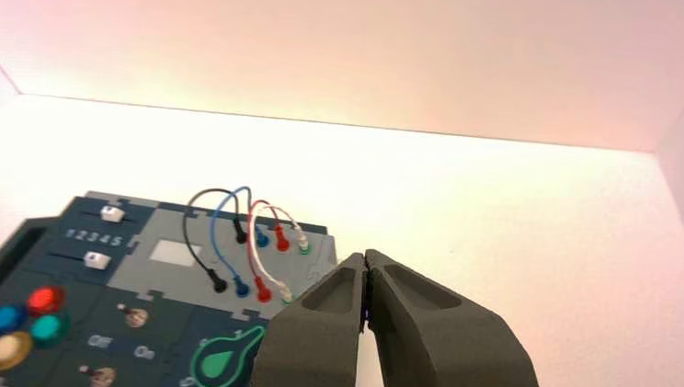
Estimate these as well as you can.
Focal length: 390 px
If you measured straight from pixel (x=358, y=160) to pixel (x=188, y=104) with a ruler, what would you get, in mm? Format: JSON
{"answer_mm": 336}

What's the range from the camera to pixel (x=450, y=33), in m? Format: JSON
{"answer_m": 0.510}

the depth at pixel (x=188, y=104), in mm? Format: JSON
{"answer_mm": 701}

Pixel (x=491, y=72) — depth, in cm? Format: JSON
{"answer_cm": 53.7}

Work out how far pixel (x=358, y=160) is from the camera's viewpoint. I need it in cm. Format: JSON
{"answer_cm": 59.5}

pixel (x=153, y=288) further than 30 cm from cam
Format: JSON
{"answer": true}

